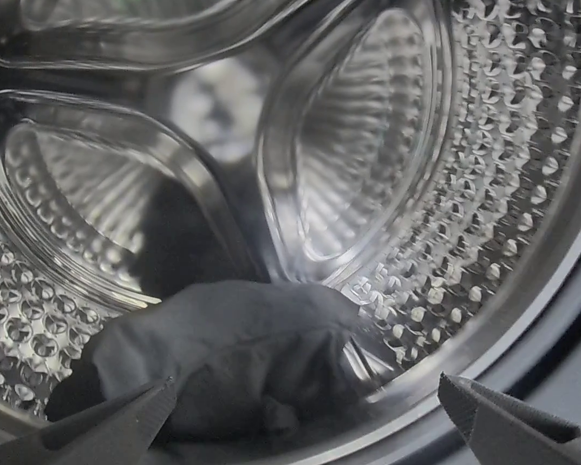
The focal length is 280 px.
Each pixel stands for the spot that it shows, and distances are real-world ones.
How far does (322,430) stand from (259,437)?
0.132 feet

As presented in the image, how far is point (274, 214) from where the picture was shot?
0.293m

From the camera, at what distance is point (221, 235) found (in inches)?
11.61

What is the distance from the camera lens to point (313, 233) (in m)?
0.316

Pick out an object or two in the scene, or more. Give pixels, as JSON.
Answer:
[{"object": "drum", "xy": [476, 148]}]

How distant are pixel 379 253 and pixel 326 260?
6.4cm

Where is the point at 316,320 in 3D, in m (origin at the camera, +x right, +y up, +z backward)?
(0.019, -0.065, -0.204)

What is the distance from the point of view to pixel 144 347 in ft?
0.626

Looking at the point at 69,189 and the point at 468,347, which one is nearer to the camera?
the point at 468,347

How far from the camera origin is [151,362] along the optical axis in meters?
0.183

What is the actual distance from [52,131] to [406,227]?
0.379 metres

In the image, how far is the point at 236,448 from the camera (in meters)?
0.140

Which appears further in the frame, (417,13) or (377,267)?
(377,267)

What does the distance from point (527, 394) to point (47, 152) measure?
401 mm

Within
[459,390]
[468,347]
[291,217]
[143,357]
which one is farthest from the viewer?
[291,217]

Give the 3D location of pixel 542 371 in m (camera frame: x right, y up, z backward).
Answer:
(0.121, -0.067, -0.097)

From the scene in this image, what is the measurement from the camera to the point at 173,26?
18.2 cm

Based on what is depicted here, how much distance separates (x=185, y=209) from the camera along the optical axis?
0.915 ft
